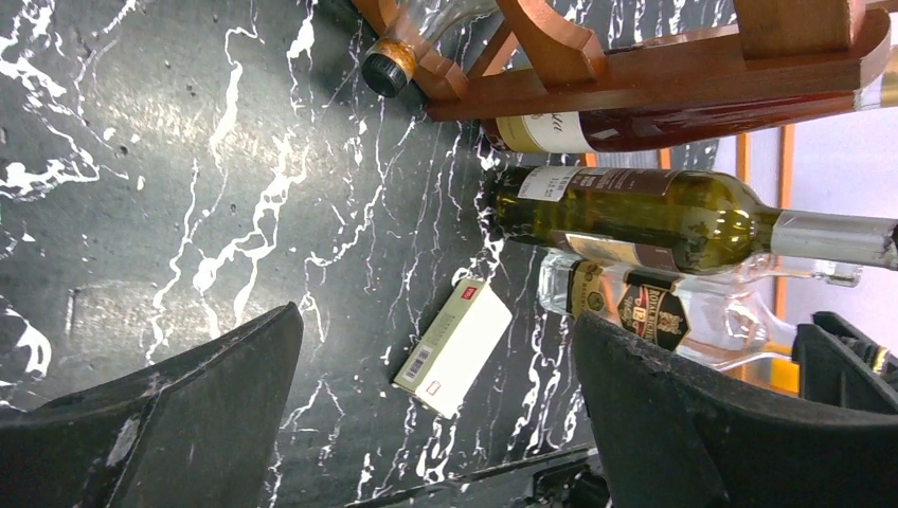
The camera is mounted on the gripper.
Q: how far ahead along the gripper direction is the wine bottle @ 675,221
In cm, please. Tell me briefly.
A: That'd be 13.3 cm.
Q: Depth estimate for the wine rack @ 806,47, please. In cm, please. Tell me briefly.
A: The wine rack @ 806,47 sits about 18.2 cm away.
Q: Where is the wine bottle @ 675,221 left-right relative to the gripper fingers, and how far? In cm, please. Tell me briefly.
A: About 16.0 cm to the right.
Q: Right or left: which way to slide the gripper toward the wine rack @ 806,47? Tell me briefly.
A: Pretty sure it's right.
